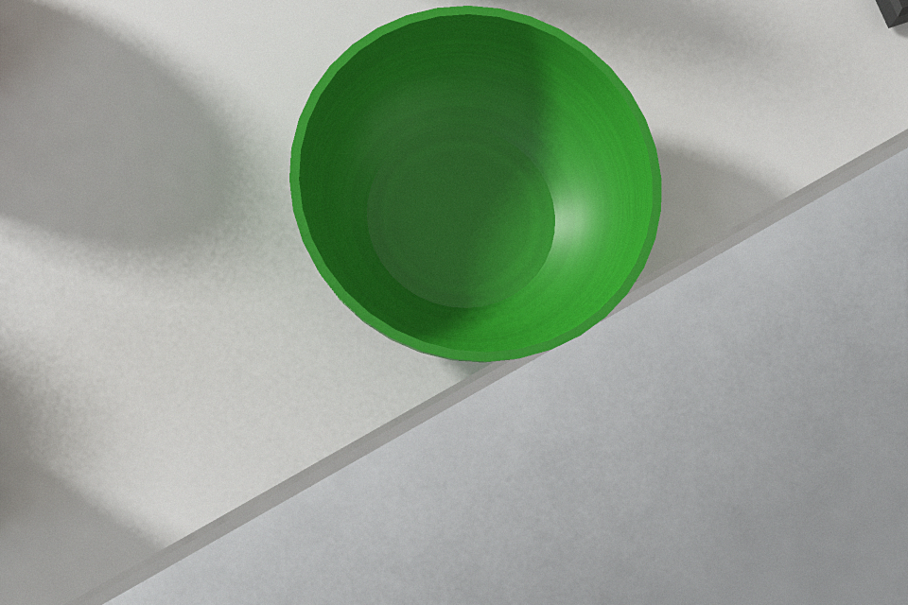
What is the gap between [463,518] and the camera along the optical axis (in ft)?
4.438

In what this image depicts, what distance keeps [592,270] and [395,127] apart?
3.20 inches

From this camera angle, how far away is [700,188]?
71.9cm

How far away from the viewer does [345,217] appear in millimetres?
688

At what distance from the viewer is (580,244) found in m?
0.696

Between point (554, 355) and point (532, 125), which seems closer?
point (532, 125)

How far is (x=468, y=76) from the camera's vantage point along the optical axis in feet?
2.300

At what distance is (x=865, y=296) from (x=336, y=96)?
32.28 inches

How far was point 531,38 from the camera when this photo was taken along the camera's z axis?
687 mm

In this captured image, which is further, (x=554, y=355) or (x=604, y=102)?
(x=554, y=355)

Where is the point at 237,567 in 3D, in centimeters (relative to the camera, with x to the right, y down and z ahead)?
(-13.5, 16.6, 132.5)

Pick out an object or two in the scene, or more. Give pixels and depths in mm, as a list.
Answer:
- bowl (475,183): 704 mm

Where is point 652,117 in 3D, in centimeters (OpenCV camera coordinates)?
(6.8, -6.3, 72.4)

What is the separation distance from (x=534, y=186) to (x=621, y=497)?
2.260 ft

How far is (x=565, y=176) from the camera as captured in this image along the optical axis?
704mm

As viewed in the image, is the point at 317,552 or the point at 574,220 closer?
the point at 574,220

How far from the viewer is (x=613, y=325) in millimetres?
1402

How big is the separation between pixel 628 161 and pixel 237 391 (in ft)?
0.479
